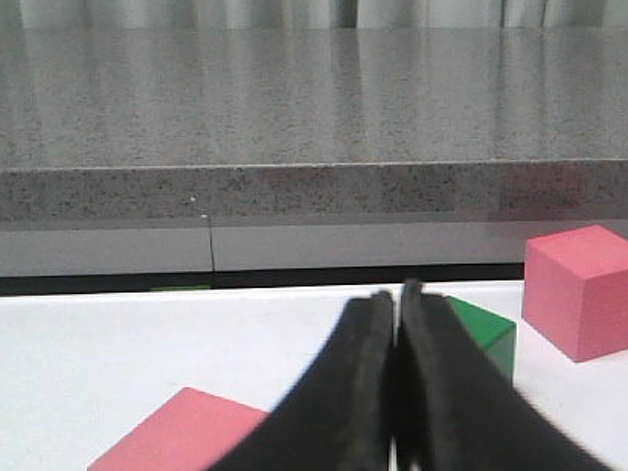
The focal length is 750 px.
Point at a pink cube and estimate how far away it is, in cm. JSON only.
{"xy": [592, 281], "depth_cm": 44.6}
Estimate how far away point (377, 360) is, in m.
0.098
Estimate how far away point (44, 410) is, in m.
0.422
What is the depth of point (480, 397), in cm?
8.5
